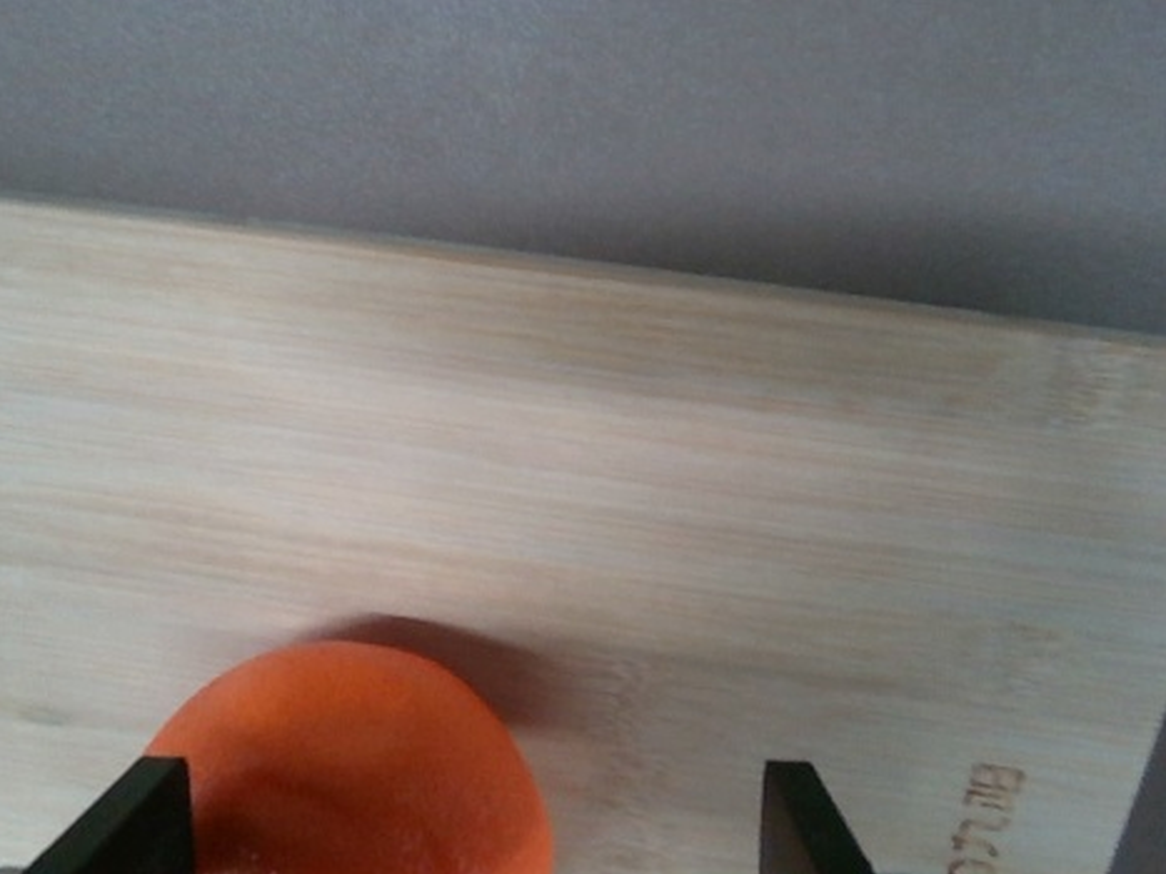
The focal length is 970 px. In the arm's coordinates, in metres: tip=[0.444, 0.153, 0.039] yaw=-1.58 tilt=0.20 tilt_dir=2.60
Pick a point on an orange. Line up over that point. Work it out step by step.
Orange: pixel (348, 840)
Going straight down, the gripper lands at: (478, 813)
Offset right in the image: about -0.017 m
Offset up in the image: about 0.008 m, after correcting for the viewing angle (in raw pixels, the point is below the landing spot)
Image right, in the arm's axes = (cos(yaw), sin(yaw)) = (cos(-1.58), sin(-1.58)) = (-0.009, -1.000)
Image up, in the arm's axes = (-sin(yaw), cos(yaw)) = (1.000, -0.009)
Move = offset right * image right + offset up * image up = -0.017 * (-0.009, -1.000) + 0.008 * (1.000, -0.009) = (0.008, 0.017) m
Target = tip + move = (0.444, 0.153) + (0.008, 0.017) = (0.452, 0.170) m
Length of the move = sqrt(0.008^2 + 0.017^2) = 0.019 m
Lined up already (within 0.02 m)? 0.019 < 0.02, so yes
